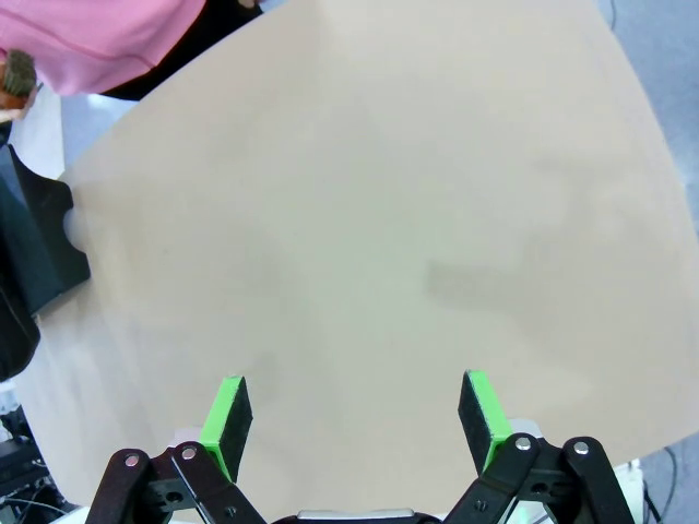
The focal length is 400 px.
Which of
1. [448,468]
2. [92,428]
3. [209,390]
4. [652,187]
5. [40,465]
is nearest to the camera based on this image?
[652,187]

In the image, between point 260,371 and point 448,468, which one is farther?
point 260,371

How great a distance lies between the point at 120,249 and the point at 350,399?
1.190 feet

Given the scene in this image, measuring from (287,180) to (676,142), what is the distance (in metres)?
1.255

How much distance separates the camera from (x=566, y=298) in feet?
1.047

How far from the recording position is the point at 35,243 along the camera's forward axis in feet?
1.434

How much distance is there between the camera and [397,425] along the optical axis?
1.242 ft

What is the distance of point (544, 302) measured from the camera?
32.6 centimetres

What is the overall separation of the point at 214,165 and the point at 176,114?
0.323ft

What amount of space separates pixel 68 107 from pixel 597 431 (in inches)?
105.21

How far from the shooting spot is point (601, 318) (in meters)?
0.309

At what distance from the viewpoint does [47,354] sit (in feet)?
1.890

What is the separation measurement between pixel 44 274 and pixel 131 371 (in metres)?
0.194

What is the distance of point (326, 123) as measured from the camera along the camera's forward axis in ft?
1.231

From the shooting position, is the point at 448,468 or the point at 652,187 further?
the point at 448,468

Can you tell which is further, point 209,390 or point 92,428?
point 92,428

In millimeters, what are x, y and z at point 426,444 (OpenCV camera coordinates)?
(78, 177, 370)

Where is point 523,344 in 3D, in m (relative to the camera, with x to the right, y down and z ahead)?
(0.159, 0.068, 0.335)

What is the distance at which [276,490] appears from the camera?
0.433 metres

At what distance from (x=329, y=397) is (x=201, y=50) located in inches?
24.74

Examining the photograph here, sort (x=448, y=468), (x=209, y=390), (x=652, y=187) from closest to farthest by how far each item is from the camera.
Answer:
(x=652, y=187) < (x=448, y=468) < (x=209, y=390)

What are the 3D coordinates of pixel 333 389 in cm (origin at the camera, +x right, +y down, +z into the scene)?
(-1.7, 12.2, 39.6)

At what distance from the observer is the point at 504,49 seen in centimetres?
31.5
